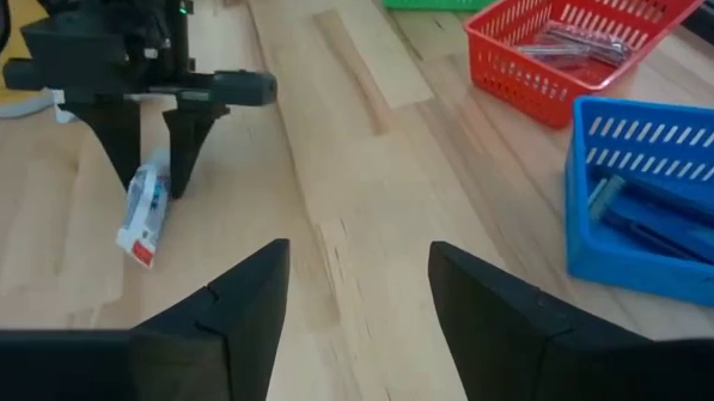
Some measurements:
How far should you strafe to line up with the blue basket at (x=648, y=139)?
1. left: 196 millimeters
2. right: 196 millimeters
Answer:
2. right: 196 millimeters
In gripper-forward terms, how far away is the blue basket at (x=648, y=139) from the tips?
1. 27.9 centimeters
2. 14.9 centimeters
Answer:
2. 14.9 centimeters
